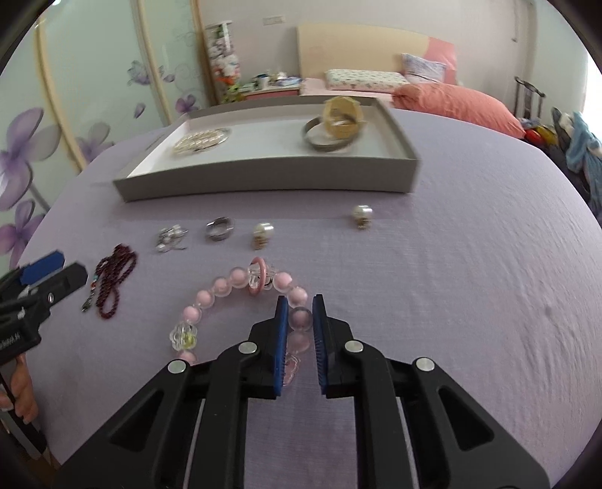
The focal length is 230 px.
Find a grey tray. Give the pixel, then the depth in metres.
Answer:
[263, 181], 0.193 metres

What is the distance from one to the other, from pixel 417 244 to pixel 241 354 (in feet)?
0.458

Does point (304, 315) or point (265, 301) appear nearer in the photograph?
point (304, 315)

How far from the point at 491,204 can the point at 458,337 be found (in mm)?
157

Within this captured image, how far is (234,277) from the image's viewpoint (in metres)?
0.135

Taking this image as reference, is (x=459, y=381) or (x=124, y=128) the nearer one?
(x=459, y=381)

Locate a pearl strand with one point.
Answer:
(201, 140)

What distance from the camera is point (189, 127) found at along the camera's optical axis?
0.340m

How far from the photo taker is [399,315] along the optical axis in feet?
0.404

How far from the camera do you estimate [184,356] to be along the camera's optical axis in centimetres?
10.8

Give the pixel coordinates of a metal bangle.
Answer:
(326, 140)

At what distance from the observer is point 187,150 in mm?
281

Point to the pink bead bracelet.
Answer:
(225,291)

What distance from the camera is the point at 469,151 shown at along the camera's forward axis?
9.81 inches

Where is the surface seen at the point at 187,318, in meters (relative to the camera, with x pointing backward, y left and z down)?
(-0.122, 0.067, 0.045)

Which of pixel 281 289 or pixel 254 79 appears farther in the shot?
pixel 254 79

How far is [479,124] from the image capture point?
30.05 inches

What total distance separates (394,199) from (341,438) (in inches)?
7.06

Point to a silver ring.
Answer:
[219,227]

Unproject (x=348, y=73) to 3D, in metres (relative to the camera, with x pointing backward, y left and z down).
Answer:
(-1.453, -0.387, -1.355)

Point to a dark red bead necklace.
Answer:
(113, 280)

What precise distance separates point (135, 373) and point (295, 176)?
0.193 m

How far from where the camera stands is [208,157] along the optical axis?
10.32 inches
